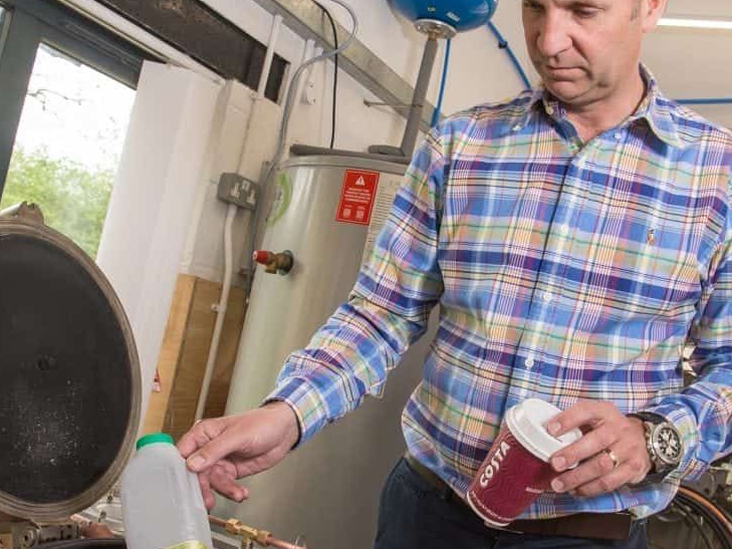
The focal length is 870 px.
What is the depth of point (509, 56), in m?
3.860
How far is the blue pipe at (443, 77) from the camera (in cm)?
329.1
